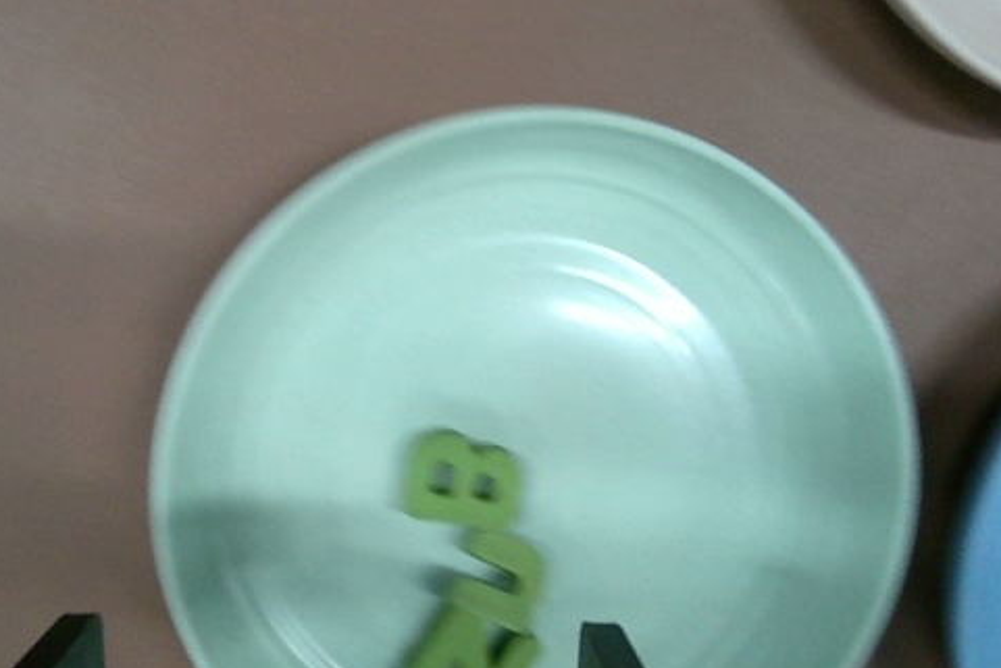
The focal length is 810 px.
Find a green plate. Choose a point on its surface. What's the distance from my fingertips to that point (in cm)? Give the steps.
Where the fingertips would meet: pixel (343, 659), depth ≈ 16.4 cm
Green plate: pixel (579, 292), depth ≈ 22.3 cm
Ahead = object depth − fingertip depth = 22.3 − 16.4 = 5.9 cm
Right of the fingertips ≈ 6.2 cm
Down from the fingertips ≈ -7.9 cm
Straight-line distance = √(ahead² + right² + down²) = √(5.9² + 6.2² + (-7.9)²) = 11.6 cm
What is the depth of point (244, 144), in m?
0.220
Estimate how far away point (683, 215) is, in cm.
21.2
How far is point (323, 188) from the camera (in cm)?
20.1
